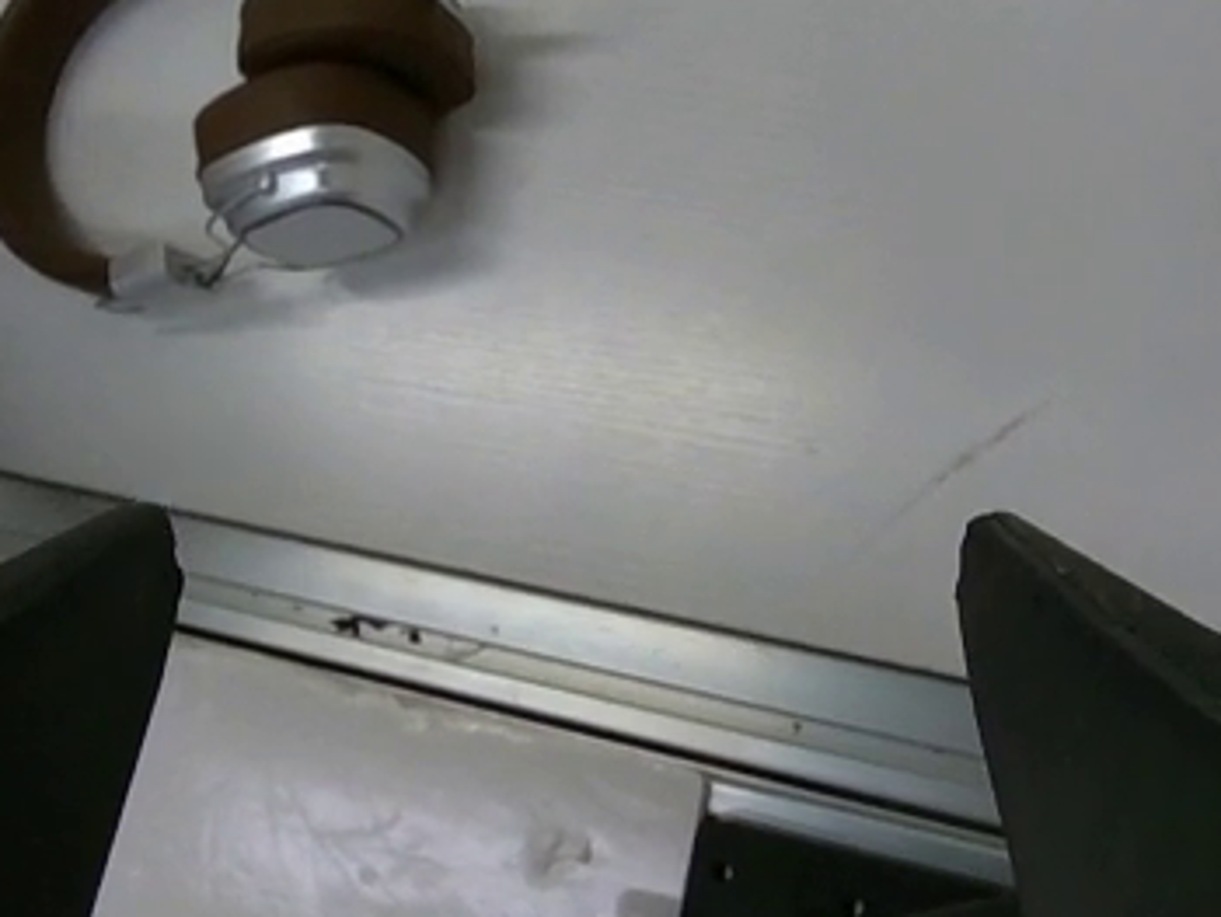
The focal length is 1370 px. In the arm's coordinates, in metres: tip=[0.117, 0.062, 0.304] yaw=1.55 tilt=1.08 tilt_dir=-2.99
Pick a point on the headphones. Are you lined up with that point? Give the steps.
Headphones: at (315, 158)
Spot straight below the gripper: (901, 583)
Offset right in the picture ≈ -0.170 m
Offset up in the picture ≈ 0.132 m
Picture right, in the arm's axes = (cos(yaw), sin(yaw)) = (cos(1.55), sin(1.55)) = (0.021, 1.000)
Picture up, in the arm's axes = (-sin(yaw), cos(yaw)) = (-1.000, 0.021)
Move = offset right · picture right + offset up · picture up = -0.170 · (0.021, 1.000) + 0.132 · (-1.000, 0.021) = (-0.136, -0.167) m
Goal = tip + move = (0.117, 0.062) + (-0.136, -0.167) = (-0.019, -0.105) m
Length of the move = √((-0.136)² + (-0.167)²) = 0.215 m
Lined up (within 0.02 m)? 0.215 ≥ 0.02, so no
